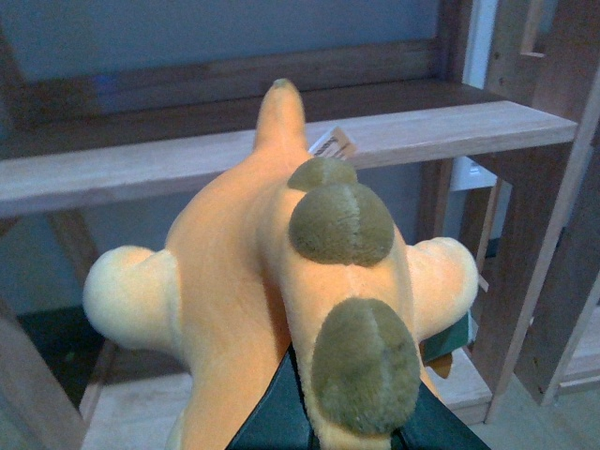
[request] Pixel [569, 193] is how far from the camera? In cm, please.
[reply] Approximately 37.6 cm
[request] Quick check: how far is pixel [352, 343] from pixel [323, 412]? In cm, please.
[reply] Approximately 1.2 cm
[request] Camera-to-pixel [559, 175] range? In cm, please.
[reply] Approximately 36.9 cm
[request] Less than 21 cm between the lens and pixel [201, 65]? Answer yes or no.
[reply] No
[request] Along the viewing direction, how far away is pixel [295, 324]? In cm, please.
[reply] Approximately 7.0 cm
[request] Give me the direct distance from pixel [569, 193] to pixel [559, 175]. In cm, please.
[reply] Approximately 2.4 cm
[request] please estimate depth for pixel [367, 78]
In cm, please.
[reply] Approximately 56.3 cm
